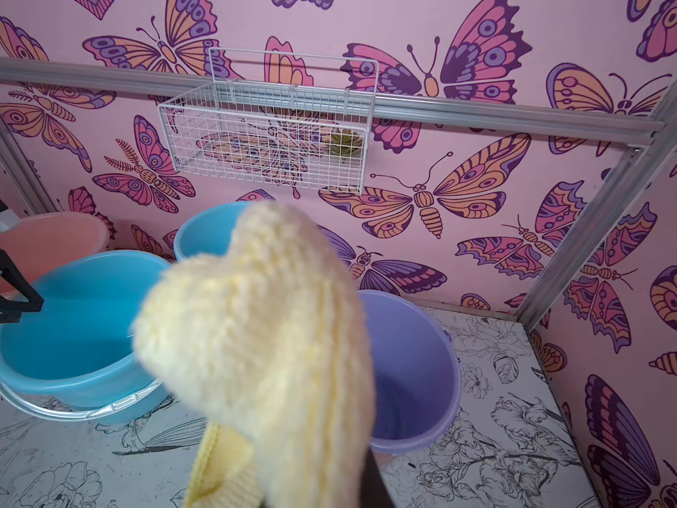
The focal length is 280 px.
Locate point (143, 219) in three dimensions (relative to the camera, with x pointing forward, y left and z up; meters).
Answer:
(0.691, 0.489, 0.081)

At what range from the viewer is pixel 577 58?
415 millimetres

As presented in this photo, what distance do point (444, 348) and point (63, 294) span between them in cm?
57.2

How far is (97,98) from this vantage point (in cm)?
52.6

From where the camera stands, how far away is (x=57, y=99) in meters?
0.534

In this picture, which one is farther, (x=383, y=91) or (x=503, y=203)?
(x=503, y=203)

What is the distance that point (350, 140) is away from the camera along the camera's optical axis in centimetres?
44.4

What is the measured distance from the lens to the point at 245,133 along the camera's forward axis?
534mm

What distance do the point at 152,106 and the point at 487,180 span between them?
0.644 metres

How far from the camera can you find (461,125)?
0.485 m

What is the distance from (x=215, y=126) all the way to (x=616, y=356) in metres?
0.779

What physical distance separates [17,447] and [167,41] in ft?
2.100

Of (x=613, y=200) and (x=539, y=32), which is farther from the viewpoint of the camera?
(x=613, y=200)

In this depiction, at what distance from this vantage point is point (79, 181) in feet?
2.120

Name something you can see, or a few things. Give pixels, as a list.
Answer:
- cloth (260,343)

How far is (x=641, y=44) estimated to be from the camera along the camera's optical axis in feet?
1.303

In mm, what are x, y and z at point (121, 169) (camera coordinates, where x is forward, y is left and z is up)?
(615, 489, 176)
